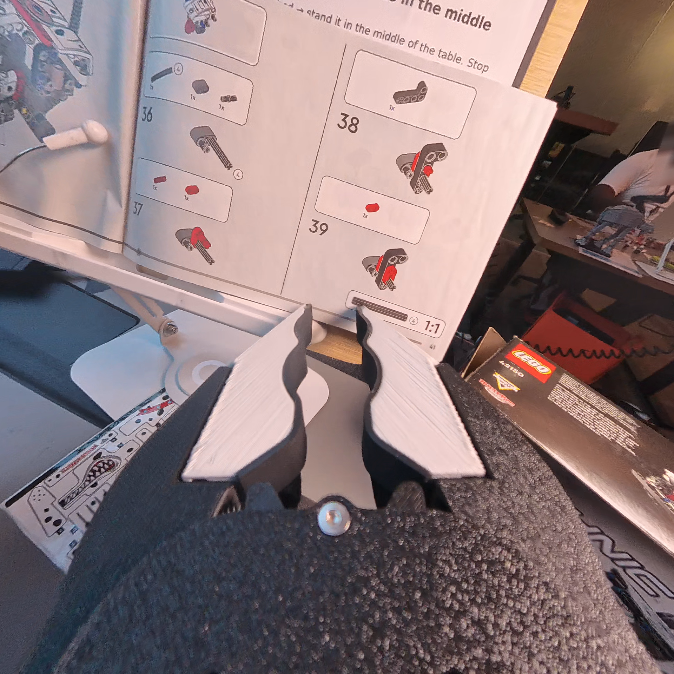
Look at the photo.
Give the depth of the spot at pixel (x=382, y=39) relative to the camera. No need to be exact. roughly 12 centimeters
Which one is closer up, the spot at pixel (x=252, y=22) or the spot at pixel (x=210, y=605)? the spot at pixel (x=210, y=605)
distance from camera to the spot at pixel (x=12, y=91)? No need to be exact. roughly 14 centimeters
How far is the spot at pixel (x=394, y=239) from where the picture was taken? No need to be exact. roughly 14 centimeters
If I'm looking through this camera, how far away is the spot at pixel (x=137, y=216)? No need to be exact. roughly 15 centimeters
